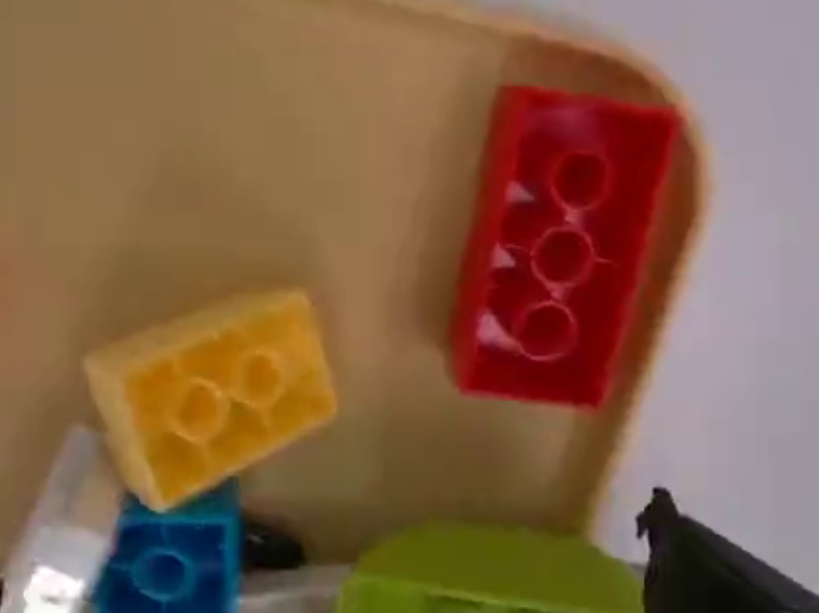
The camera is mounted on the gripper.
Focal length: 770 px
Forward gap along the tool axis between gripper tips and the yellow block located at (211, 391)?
6.8 centimetres
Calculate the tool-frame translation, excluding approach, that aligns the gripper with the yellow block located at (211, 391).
2.3 centimetres left; 2.1 centimetres down
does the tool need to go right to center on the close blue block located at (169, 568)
nope
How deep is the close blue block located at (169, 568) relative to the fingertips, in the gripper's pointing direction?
5.7 centimetres
